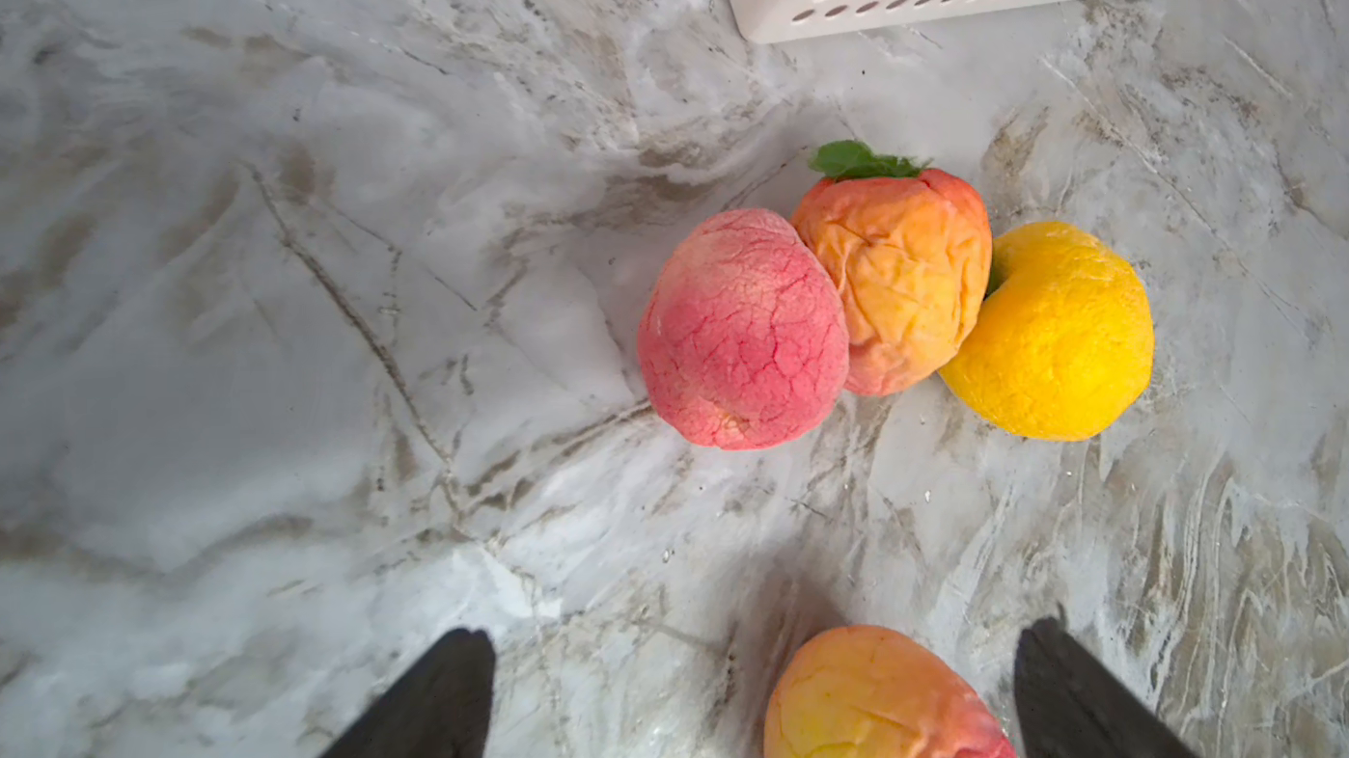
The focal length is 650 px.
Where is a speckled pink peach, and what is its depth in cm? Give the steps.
Pixel: (742, 336)
Opposite edges: (703, 222), (777, 444)
Span in pixels = sqrt((777 - 703)**2 + (444 - 222)**2) = 234 px
Real span ~ 5.9 cm
Distance = focal length * real span / span in pixels = 650 * 5.9 / 234 = 16.4 cm
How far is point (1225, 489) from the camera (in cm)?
32.1
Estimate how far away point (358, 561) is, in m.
0.171
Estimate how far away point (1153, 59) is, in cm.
35.2
